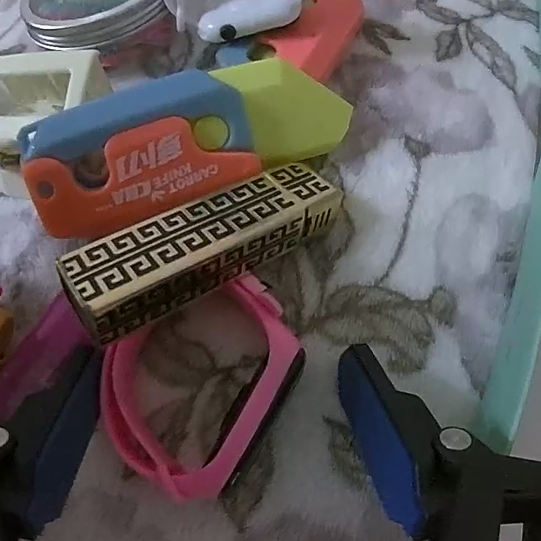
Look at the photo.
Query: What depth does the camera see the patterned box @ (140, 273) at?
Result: Approximately 10.1 centimetres.
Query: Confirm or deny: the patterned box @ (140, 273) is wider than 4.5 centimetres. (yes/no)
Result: no
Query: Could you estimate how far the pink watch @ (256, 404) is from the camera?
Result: It's roughly 10.1 centimetres from the lens.
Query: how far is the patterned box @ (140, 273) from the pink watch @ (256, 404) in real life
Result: Estimated: 4.2 centimetres.
